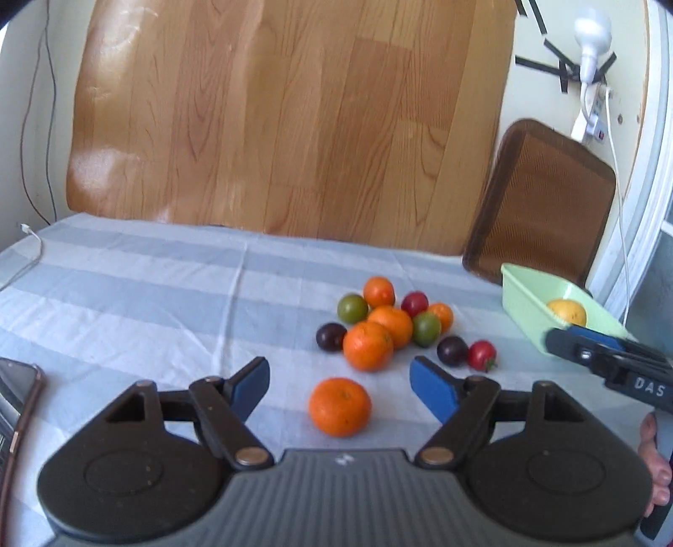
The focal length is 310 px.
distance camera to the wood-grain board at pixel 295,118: 423 mm
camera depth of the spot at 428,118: 436 mm
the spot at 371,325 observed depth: 235 mm
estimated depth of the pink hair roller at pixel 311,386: pink hair roller not visible
